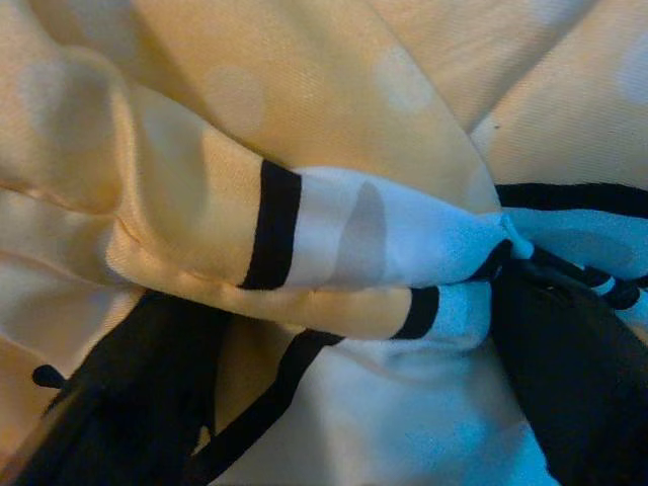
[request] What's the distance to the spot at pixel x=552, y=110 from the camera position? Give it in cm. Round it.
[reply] approx. 8 cm
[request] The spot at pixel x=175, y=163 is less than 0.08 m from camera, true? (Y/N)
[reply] Y
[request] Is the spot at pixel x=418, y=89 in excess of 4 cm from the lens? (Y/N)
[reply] Y
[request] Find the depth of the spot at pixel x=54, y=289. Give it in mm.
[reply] approx. 73 mm
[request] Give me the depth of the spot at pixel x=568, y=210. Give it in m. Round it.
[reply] approx. 0.08 m
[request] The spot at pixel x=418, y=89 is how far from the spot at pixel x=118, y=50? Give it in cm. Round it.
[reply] approx. 5 cm
